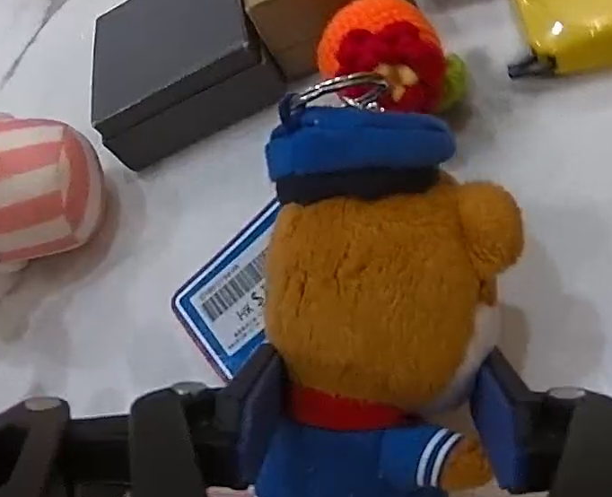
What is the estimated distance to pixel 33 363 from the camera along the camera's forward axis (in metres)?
0.25

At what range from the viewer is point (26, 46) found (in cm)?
36.0

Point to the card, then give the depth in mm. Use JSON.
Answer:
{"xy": [224, 307], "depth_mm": 202}

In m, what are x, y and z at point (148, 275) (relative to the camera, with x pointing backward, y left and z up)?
(-0.242, 0.058, -0.010)

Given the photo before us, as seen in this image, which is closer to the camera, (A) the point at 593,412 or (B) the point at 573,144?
(A) the point at 593,412

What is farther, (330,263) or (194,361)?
(194,361)

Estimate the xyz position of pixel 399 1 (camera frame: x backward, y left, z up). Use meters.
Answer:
(-0.202, -0.029, 0.079)

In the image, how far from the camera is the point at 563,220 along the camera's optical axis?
18.8cm

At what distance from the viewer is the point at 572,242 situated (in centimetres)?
18.4

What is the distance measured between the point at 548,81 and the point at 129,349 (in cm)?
17.3

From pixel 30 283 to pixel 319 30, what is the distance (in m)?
0.16

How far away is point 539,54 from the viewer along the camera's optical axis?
0.657 ft

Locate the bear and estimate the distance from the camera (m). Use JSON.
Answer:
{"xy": [381, 298], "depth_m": 0.119}

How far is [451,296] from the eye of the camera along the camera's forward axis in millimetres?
119

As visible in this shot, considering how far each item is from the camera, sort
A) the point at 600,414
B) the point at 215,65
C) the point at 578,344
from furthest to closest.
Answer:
the point at 215,65, the point at 578,344, the point at 600,414

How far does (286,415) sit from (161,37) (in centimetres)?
17.8

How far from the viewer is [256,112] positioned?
255 mm

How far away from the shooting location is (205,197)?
0.25 meters
